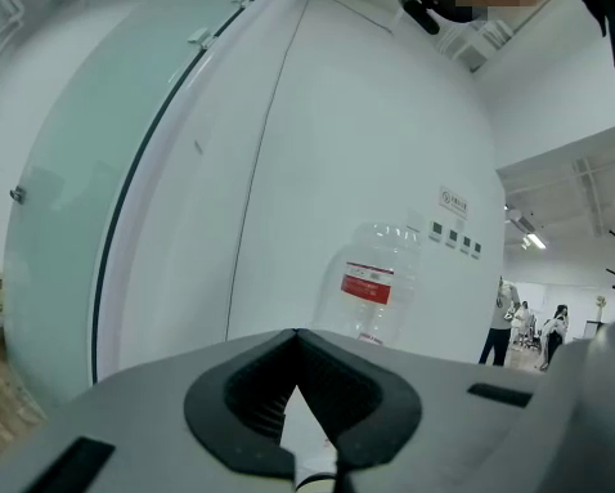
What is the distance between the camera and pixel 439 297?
0.93 metres

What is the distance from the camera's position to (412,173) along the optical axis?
0.92 meters

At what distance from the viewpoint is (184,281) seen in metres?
0.64

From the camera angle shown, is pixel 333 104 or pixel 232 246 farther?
pixel 333 104

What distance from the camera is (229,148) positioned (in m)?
0.70

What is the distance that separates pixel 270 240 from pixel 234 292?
0.795 feet

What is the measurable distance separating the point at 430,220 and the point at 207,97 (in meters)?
1.21

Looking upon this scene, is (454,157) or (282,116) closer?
(282,116)

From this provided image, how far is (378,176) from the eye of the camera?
86.2cm

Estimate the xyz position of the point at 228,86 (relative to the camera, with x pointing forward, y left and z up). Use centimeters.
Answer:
(70.0, 36.2, 74.8)

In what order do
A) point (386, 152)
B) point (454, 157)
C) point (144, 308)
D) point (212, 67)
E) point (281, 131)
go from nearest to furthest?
point (212, 67), point (144, 308), point (281, 131), point (386, 152), point (454, 157)

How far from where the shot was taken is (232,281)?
68.8cm

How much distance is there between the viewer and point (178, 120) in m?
0.43

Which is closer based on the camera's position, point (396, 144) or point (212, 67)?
point (212, 67)

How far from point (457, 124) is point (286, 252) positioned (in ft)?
4.98

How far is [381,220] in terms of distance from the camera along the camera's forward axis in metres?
0.85

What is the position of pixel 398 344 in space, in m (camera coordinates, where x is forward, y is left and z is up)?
(0.851, -0.441, -0.475)

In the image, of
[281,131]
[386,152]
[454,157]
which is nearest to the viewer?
[281,131]

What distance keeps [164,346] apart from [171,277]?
0.29 meters

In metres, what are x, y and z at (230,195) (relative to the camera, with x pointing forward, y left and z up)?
(0.698, 0.295, 0.198)

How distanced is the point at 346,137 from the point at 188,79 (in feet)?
2.27

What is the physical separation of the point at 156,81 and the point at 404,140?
3.703ft

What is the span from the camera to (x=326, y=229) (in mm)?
788
